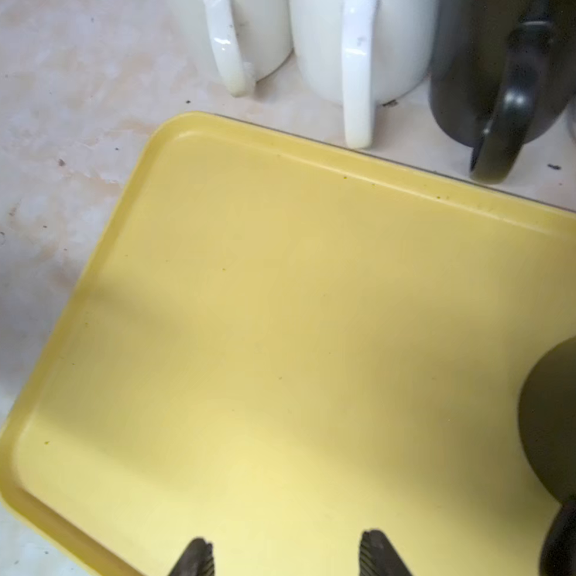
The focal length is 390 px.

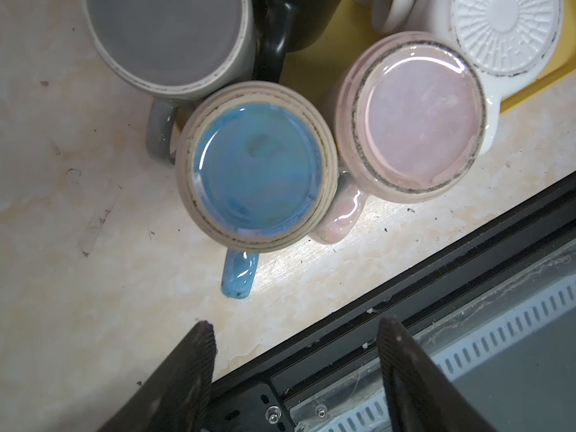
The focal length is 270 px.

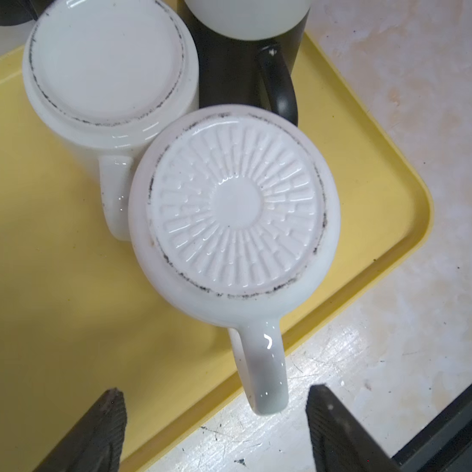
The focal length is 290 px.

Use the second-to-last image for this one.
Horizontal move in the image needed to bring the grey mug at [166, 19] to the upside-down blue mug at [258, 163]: right.
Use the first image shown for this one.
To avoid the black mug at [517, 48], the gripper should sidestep left.
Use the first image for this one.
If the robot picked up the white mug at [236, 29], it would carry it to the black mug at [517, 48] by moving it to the right in the frame.
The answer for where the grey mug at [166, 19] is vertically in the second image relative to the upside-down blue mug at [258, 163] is up.
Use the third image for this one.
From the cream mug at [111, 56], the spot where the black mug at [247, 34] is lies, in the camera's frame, 6.4cm to the right, 2.0cm up and 1.5cm forward.
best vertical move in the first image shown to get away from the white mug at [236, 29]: down
